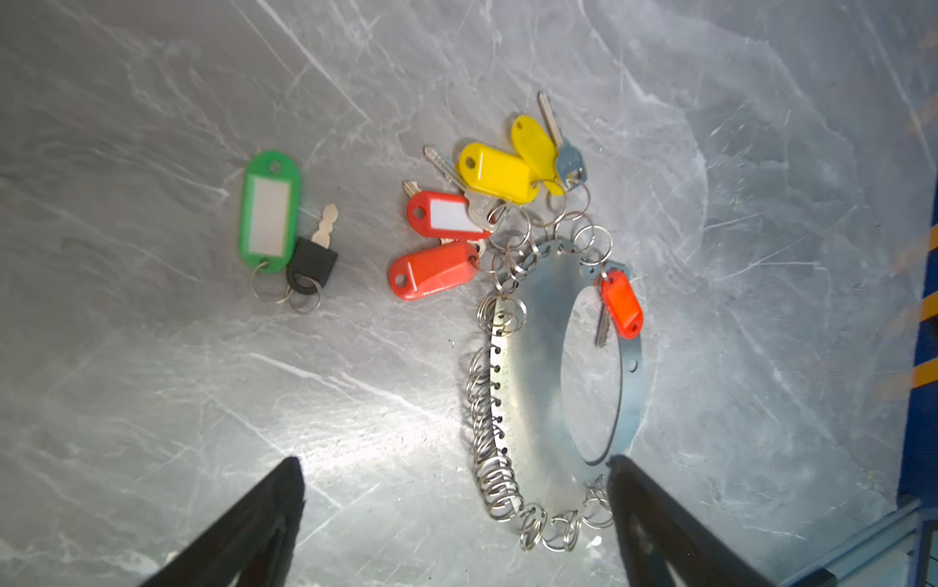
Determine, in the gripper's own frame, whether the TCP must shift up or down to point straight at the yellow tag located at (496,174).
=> Up.
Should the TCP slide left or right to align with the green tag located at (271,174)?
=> Left.
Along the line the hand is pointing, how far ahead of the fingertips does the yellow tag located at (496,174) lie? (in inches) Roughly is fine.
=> 5 inches.
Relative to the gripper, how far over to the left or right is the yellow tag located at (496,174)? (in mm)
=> Right: 23 millimetres.
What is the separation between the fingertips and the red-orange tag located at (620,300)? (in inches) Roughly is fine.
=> 7 inches.
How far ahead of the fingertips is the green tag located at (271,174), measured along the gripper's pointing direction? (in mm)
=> 87 millimetres.
